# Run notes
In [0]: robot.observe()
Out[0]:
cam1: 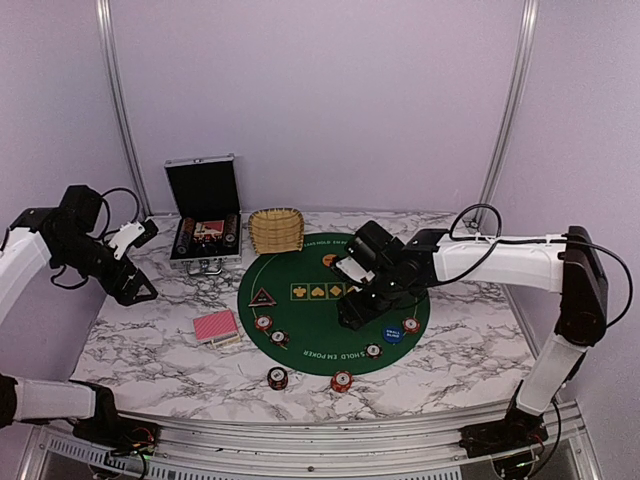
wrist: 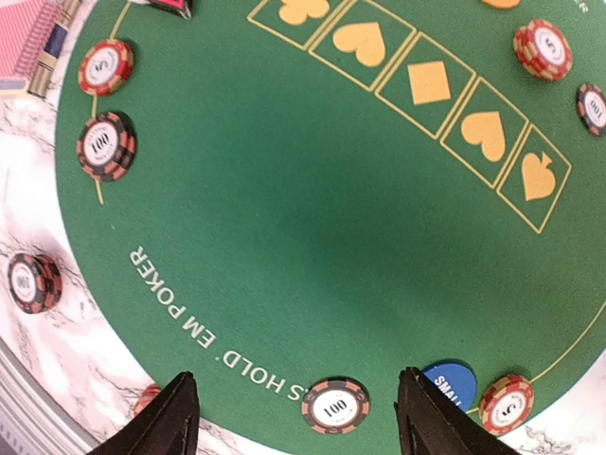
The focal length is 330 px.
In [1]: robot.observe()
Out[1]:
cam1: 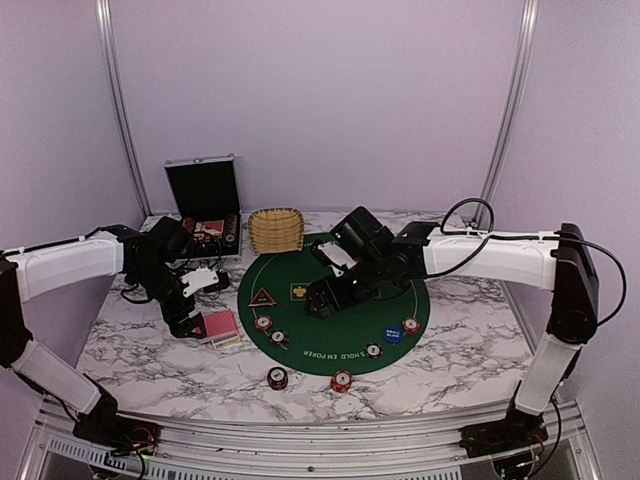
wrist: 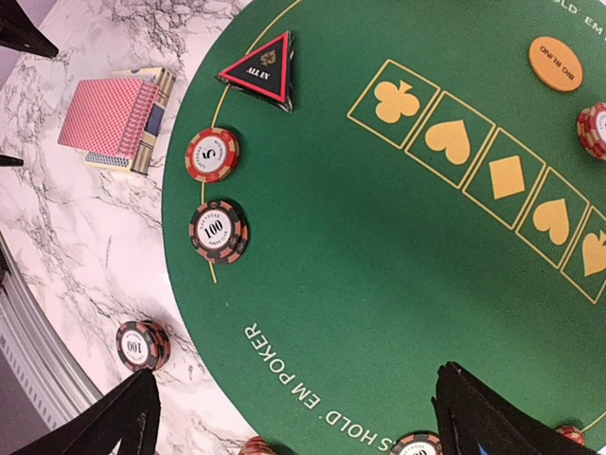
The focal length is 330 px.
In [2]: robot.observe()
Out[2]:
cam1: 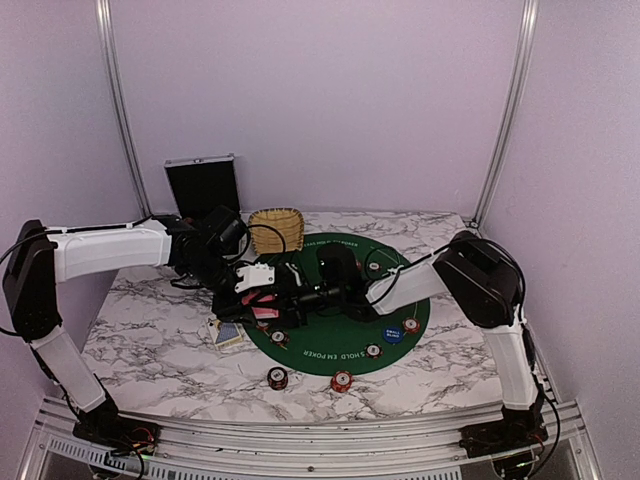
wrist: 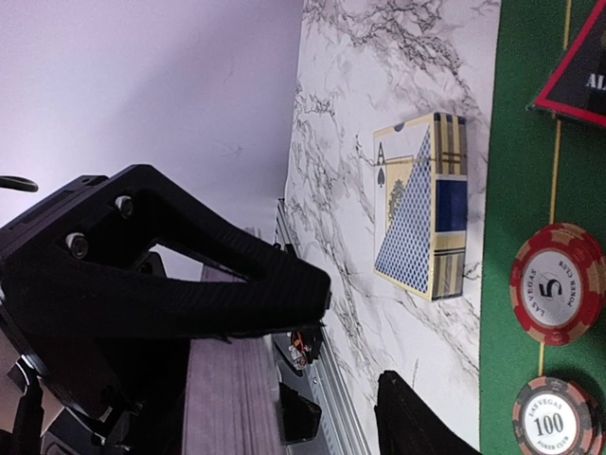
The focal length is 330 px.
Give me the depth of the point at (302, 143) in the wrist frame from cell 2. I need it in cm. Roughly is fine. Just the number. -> 45
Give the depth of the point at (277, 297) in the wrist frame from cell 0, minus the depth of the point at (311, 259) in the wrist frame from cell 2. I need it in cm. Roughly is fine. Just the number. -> -25
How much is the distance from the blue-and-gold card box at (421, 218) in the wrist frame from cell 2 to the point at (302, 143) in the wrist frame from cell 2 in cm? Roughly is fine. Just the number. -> 32
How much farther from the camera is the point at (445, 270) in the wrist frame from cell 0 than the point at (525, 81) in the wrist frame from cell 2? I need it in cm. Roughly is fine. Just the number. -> 7
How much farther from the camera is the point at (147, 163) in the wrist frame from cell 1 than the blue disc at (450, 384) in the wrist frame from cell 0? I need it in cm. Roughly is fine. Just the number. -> 8
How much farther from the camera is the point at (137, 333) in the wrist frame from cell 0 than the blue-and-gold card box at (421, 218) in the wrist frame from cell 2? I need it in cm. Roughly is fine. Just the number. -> 3
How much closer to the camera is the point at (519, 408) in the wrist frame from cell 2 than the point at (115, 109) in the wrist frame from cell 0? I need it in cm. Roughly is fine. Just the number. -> 8
